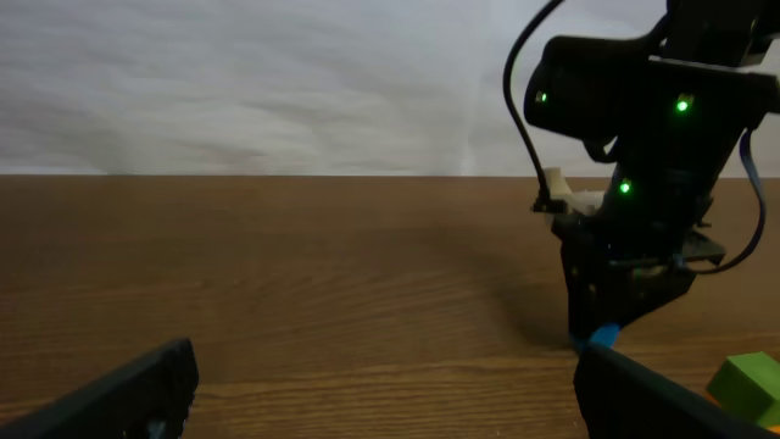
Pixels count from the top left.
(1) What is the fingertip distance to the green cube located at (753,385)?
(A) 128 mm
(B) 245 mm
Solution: B
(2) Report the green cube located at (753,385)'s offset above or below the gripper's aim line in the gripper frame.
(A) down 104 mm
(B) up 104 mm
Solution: A
